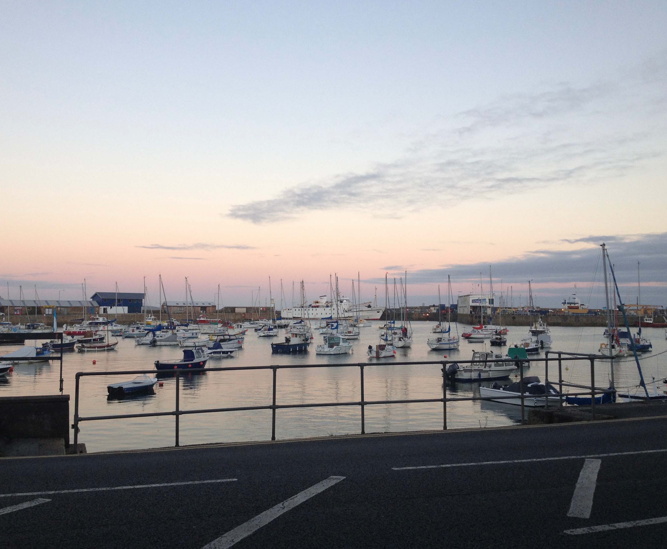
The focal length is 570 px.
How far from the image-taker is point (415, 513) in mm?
5613

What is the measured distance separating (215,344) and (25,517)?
70896 millimetres

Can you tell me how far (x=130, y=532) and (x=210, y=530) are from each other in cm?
71

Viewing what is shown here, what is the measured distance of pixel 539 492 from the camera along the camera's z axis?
637cm

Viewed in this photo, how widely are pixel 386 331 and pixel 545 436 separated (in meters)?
69.0

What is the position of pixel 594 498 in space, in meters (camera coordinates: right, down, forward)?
(2.77, 2.39, 6.12)

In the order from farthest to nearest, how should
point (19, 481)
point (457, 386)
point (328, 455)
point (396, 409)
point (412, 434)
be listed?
point (457, 386) > point (396, 409) > point (412, 434) > point (328, 455) > point (19, 481)

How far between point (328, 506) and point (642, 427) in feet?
24.8

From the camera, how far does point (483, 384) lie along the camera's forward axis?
45.9 meters

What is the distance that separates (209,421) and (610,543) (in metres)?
29.2

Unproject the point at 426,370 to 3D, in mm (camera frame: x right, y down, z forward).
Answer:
(9371, 9718, 58189)

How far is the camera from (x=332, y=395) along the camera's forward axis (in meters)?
40.0

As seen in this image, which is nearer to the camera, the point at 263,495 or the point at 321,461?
the point at 263,495

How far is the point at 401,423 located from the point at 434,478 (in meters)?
23.1

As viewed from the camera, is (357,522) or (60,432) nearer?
(357,522)

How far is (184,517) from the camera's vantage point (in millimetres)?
5533

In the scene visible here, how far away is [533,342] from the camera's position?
256 ft

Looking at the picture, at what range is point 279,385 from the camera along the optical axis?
4293cm

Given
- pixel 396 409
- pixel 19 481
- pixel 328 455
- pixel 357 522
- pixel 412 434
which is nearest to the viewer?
pixel 357 522

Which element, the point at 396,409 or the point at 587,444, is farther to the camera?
the point at 396,409

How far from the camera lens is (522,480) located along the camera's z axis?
684 centimetres

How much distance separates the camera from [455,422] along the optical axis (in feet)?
97.8

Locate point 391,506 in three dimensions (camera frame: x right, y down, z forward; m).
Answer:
(0.59, 2.37, 5.84)
